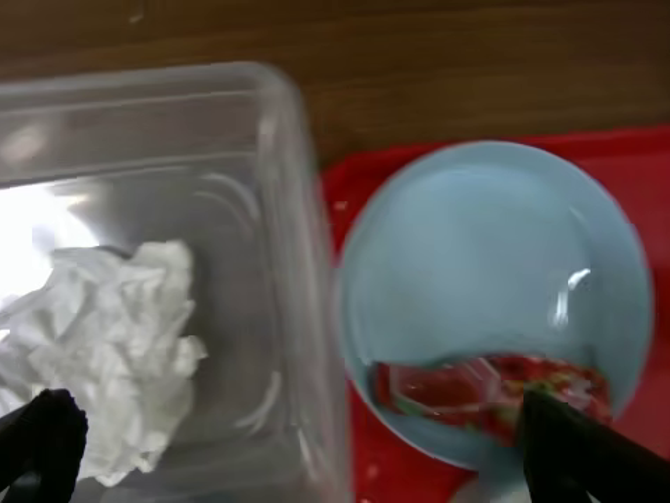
- Looking at the image, how far left or right of the fingertips is the white napkin at (94, 343)?
Options: left by 4 inches | right by 4 inches
- left by 4 inches
- How far is the red shiny snack wrapper at (465, 393) laterally from where the fingertips are?
Options: right by 4 inches | left by 4 inches
- right by 4 inches
- How far ahead, along the approach direction, is the red shiny snack wrapper at (465, 393) from the gripper fingers?
Options: 3 inches | 8 inches | 2 inches | 5 inches
- 5 inches
- Is 4.3 inches more than the distance from the fingertips to the pale blue plate at (493, 264)?
Options: Yes | No
- No
- how far do I still have to push forward to be even with the white napkin at (94, 343)
Options: 4 inches | 8 inches
- 4 inches
